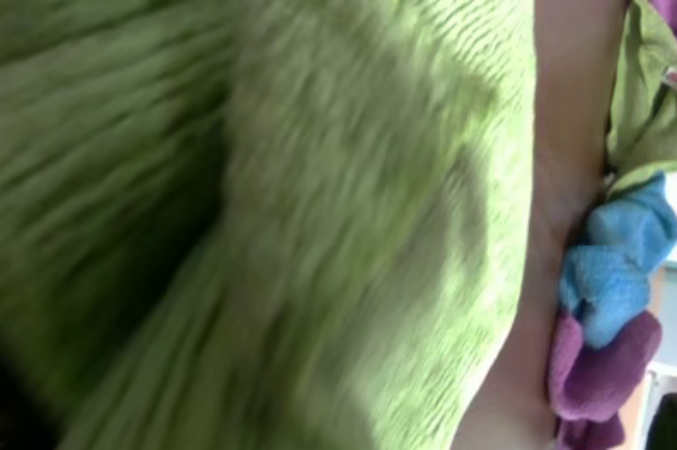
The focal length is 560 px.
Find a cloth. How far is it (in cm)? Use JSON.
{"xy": [602, 261], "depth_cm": 40.6}
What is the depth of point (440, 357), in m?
0.116
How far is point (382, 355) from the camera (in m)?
0.096
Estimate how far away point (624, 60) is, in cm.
49.5
